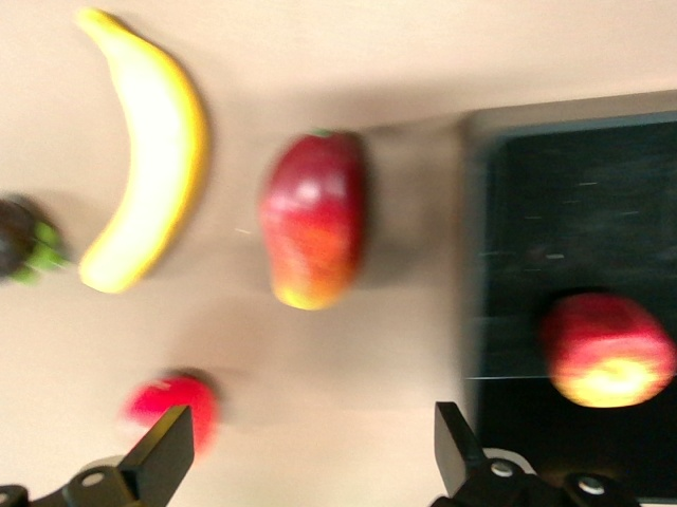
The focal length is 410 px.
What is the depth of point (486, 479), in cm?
10.1
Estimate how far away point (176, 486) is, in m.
0.14
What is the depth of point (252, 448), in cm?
41.8
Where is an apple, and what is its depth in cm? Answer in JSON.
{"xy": [609, 353], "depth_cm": 24.0}
